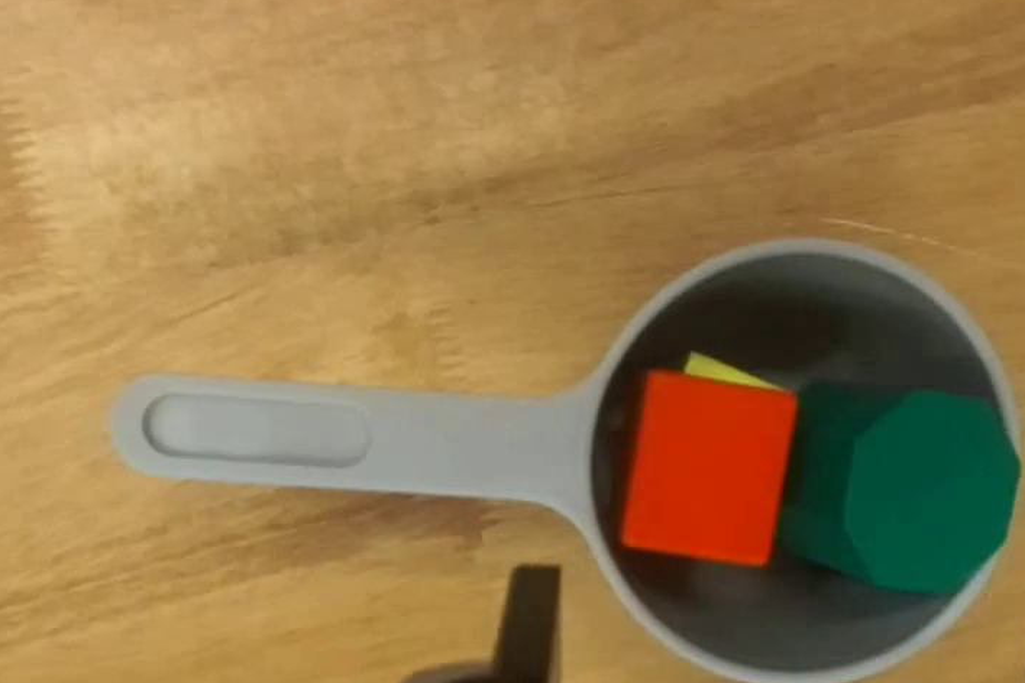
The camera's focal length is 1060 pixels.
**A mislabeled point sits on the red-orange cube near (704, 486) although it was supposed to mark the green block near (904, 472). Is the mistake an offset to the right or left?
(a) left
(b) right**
a

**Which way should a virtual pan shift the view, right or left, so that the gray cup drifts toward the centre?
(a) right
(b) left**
a

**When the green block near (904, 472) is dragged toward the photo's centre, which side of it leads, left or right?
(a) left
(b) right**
a

